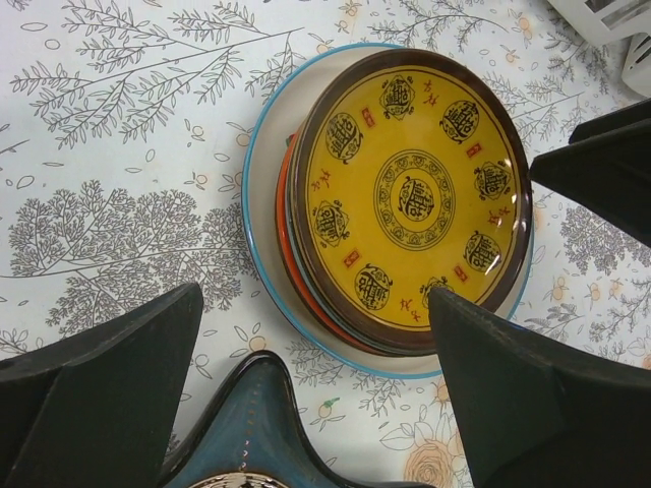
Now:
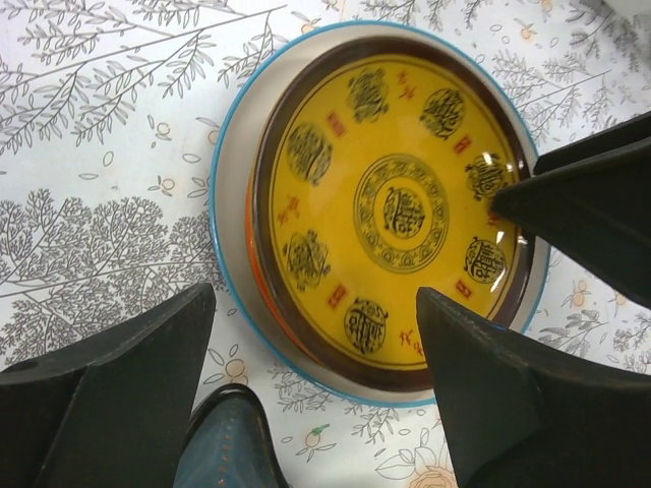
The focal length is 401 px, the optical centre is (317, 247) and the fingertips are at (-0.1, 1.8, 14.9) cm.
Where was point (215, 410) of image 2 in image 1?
[244, 376]
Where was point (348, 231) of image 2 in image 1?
[367, 206]
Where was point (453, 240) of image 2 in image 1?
[456, 230]
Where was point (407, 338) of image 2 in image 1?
[406, 305]
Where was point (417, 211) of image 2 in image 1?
[428, 200]
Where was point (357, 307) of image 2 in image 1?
[367, 271]
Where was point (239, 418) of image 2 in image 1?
[265, 383]
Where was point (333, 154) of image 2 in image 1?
[362, 141]
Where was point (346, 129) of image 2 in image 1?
[376, 123]
